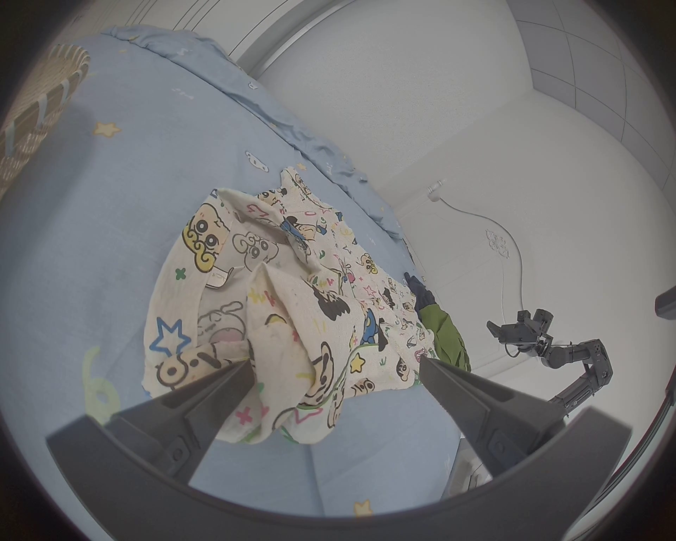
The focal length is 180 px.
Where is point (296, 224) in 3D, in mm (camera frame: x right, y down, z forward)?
(-58, -64, 249)

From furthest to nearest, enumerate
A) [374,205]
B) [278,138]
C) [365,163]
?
[365,163]
[374,205]
[278,138]

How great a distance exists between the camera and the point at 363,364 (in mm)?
199

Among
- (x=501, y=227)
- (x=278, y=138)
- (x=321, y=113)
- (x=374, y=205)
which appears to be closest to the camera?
(x=278, y=138)

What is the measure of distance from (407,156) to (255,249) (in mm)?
1991

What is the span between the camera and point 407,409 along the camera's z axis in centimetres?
23.6

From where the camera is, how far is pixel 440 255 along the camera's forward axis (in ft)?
3.74

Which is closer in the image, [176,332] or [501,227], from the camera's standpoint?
[176,332]

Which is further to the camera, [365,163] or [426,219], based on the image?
[365,163]

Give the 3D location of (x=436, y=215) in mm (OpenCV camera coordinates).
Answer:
(750, -419, 1255)

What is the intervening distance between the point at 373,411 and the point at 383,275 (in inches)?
13.31

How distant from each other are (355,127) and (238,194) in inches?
65.89

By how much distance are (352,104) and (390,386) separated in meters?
1.77

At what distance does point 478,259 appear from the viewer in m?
0.96

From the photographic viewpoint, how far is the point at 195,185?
5.88 inches

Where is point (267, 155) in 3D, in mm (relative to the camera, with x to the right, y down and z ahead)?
(-143, -235, 321)

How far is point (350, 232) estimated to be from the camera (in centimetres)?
36.6

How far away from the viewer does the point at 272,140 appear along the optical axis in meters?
0.39

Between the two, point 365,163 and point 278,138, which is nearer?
point 278,138

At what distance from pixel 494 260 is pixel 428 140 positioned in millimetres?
1349

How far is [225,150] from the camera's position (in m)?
0.22

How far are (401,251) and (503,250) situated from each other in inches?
26.01

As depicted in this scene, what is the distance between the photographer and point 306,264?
0.21 m
